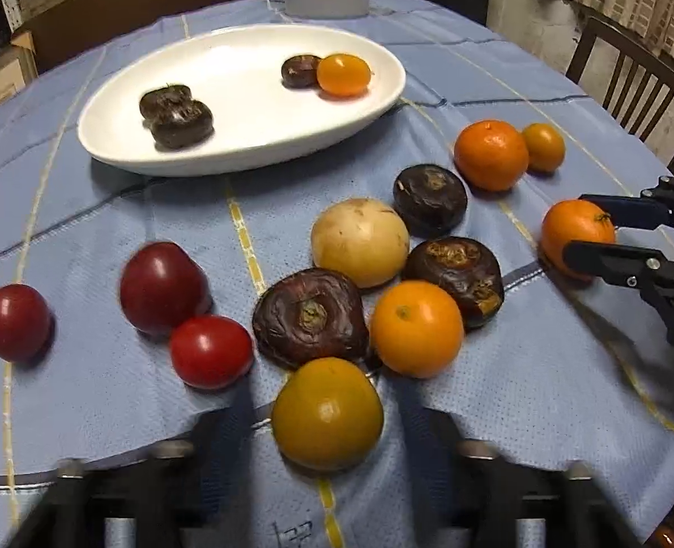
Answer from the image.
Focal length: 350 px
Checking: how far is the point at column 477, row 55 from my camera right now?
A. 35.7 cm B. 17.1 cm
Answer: A. 35.7 cm
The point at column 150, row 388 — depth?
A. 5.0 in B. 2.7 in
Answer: A. 5.0 in
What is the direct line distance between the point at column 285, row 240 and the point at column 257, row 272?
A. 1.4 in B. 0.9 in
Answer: B. 0.9 in
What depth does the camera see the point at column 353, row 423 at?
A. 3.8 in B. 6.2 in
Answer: A. 3.8 in
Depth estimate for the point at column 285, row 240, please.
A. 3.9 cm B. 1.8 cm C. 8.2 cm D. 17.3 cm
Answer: D. 17.3 cm
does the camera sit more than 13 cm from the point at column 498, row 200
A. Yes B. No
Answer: A. Yes
